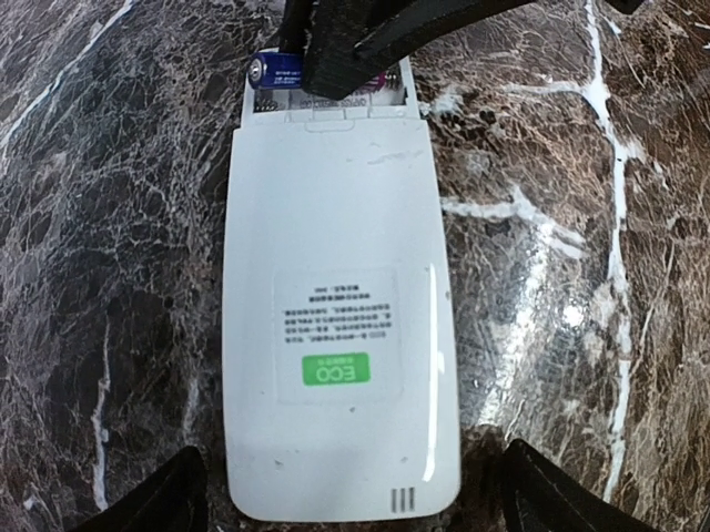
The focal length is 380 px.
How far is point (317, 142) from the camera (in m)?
0.10
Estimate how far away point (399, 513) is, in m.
0.07
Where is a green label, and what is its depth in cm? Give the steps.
Location: (348, 368)
Opposite edges: (303, 371), (368, 367)
Span in the image = √((368 - 303)² + (371 - 367)²) = 65 px
True span ≈ 1.5 cm
Depth = focal length × true span / span in the image = 380 × 1.5 / 65 = 8.8 cm
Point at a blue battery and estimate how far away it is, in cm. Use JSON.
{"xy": [272, 69], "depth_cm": 8.6}
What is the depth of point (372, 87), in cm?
10.4
